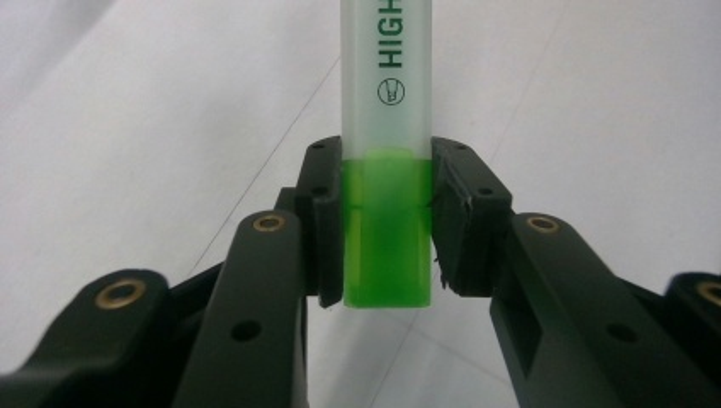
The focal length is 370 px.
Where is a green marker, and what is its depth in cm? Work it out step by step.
Position in the image: (383, 24)
Edge pixels: (344, 153), (429, 153)
Span in pixels = 429 - 344 = 85 px
Real span ≈ 2.1 cm
Depth = focal length · real span / span in pixels = 370 · 2.1 / 85 = 9.1 cm
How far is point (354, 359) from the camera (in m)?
0.148
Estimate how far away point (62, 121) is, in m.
0.180
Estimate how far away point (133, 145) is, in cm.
17.6
